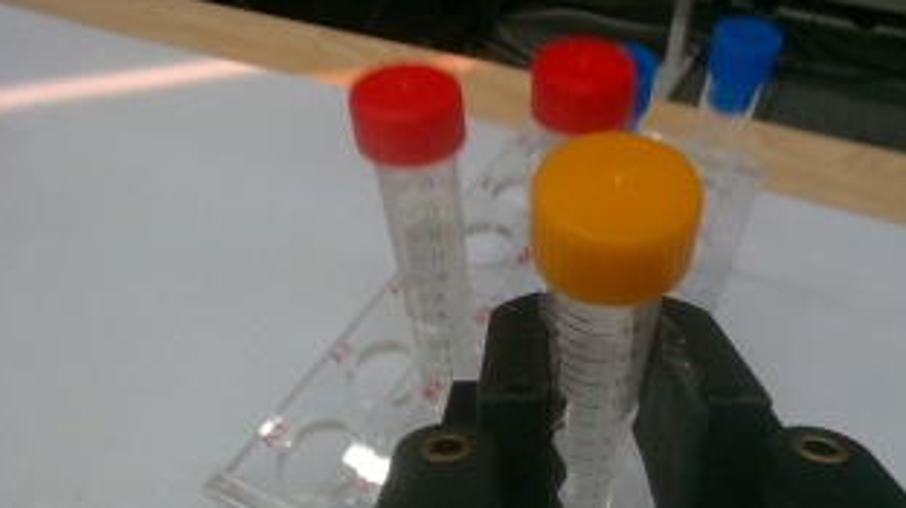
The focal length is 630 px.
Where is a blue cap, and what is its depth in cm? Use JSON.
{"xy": [744, 47], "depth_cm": 15.1}
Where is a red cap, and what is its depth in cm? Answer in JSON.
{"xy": [407, 114], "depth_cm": 11.0}
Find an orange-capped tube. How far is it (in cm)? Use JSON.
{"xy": [617, 184], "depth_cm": 6.1}
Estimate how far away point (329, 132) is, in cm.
33.4
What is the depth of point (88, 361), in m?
0.231
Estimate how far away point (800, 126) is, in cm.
149.4
